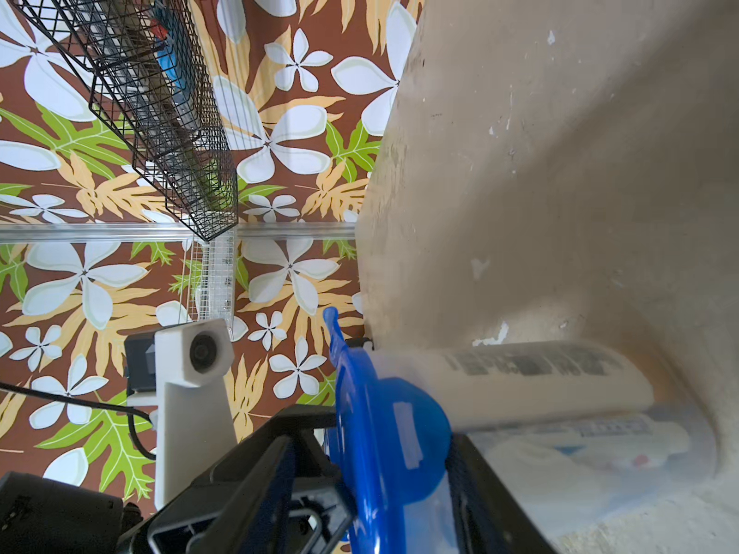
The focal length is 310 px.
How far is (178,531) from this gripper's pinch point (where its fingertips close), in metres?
0.099

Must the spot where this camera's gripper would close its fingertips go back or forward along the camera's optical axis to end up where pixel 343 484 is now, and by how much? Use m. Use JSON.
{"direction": "forward", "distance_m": 0.030}

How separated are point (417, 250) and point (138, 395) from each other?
0.344m

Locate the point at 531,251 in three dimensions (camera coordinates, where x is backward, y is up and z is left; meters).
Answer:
(-0.226, 0.017, -0.117)

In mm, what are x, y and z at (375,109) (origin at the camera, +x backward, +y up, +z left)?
(-568, 286, -11)

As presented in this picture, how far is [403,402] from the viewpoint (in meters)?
0.108

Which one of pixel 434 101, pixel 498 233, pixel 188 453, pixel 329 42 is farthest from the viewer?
pixel 329 42

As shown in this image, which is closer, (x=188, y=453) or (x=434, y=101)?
(x=188, y=453)

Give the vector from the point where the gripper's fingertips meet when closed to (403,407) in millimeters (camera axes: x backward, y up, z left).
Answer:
(-11, 9, -12)

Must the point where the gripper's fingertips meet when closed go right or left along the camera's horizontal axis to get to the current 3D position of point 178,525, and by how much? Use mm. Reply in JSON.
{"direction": "left", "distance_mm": 78}

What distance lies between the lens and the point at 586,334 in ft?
0.611

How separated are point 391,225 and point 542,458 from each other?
1.514ft

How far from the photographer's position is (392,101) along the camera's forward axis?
55.5 cm

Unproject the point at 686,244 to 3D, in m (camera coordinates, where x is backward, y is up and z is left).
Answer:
(-0.137, 0.013, -0.138)

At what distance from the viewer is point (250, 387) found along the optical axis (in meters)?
0.784

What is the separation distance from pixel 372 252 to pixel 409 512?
0.613 metres

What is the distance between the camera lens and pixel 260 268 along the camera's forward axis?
2.898 feet

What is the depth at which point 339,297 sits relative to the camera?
904 mm

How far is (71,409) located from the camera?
0.693m

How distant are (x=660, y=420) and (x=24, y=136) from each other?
85.5 cm

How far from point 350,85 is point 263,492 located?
1.849 ft

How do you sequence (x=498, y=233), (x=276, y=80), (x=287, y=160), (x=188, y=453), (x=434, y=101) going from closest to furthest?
(x=188, y=453) < (x=498, y=233) < (x=434, y=101) < (x=276, y=80) < (x=287, y=160)

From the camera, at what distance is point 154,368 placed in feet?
0.540

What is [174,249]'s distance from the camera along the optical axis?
84.4 centimetres

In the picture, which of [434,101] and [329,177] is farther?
[329,177]

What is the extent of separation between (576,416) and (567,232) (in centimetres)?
11.1

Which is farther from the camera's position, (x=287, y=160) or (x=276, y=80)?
(x=287, y=160)
